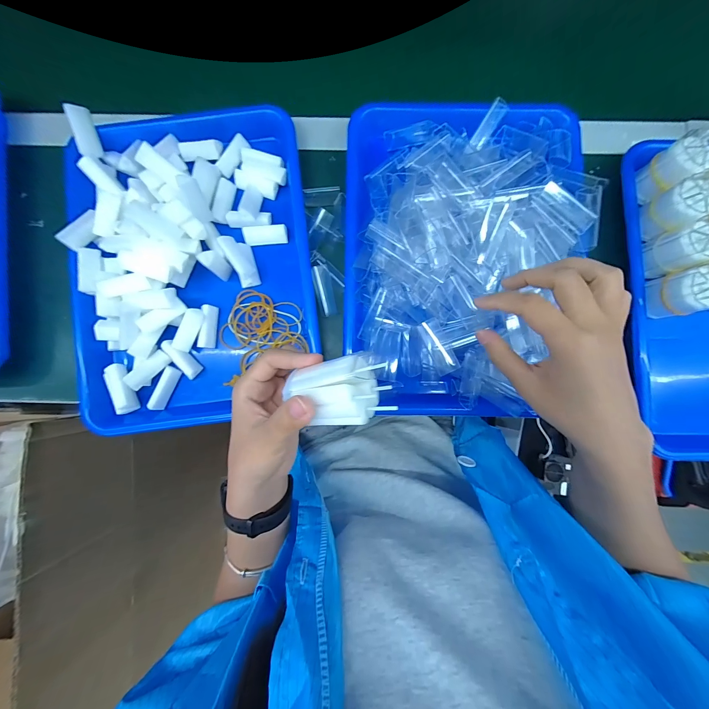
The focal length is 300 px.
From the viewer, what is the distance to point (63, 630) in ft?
1.351

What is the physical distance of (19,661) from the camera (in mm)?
362

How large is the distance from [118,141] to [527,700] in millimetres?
578

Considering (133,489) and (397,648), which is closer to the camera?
(397,648)

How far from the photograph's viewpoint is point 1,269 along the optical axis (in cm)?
33.2

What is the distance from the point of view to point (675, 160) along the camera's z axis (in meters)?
0.288

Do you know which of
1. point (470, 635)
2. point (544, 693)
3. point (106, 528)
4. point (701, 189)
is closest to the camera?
point (544, 693)

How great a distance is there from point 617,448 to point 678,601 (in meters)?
0.127

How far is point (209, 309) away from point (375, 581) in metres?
0.290

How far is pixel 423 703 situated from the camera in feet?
0.523

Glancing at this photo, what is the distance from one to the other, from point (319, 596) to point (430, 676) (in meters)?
0.076

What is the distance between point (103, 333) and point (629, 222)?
0.562 meters

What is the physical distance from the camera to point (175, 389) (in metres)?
0.326

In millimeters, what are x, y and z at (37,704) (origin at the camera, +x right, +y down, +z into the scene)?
(-403, 444, 380)

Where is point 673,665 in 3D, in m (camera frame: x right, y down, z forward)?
(0.167, 0.162, 0.157)

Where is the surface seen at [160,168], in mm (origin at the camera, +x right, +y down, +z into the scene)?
(-193, -185, 298)

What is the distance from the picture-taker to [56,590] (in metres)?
0.401

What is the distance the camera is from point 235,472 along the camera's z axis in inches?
9.15

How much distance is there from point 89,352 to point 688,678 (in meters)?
0.495

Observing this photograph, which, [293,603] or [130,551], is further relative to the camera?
[130,551]

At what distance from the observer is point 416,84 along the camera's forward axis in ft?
2.686

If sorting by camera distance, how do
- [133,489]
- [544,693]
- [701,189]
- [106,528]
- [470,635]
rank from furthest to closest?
1. [133,489]
2. [106,528]
3. [701,189]
4. [470,635]
5. [544,693]

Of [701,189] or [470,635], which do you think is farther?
[701,189]
